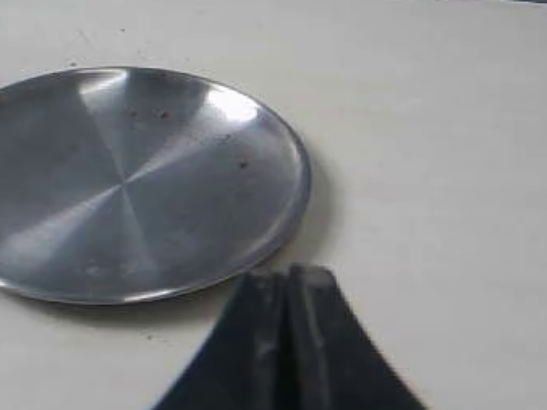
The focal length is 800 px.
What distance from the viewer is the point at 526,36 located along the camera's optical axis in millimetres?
625

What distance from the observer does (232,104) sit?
1.584 feet

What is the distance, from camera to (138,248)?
39.3 cm

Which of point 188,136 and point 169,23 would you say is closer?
point 188,136

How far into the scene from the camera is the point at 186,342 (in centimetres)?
35.4

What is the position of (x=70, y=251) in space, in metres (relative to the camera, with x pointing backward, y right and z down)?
(-0.388, -0.097, 0.022)

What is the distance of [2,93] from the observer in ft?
1.51

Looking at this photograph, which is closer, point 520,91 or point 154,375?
point 154,375

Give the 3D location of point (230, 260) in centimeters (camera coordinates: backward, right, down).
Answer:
(-38.5, -2.0, 2.6)

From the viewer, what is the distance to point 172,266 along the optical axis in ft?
1.26

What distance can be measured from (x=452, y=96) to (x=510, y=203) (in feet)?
0.38

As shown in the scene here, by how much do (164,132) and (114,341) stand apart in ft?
0.51

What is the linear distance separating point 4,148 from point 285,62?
8.06 inches

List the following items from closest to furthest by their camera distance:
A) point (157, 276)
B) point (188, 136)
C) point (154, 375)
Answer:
point (154, 375)
point (157, 276)
point (188, 136)

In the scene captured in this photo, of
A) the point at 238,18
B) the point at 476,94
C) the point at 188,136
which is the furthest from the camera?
the point at 238,18

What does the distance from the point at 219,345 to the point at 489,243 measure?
0.35 meters

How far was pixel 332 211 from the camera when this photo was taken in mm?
431

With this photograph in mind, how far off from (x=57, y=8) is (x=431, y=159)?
300 millimetres

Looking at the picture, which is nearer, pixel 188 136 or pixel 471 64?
pixel 188 136

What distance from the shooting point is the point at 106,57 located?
536mm

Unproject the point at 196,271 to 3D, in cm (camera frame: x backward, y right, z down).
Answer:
(-37.9, -3.6, 3.1)

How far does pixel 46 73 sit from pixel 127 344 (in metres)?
0.20

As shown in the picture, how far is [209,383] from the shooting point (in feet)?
0.28
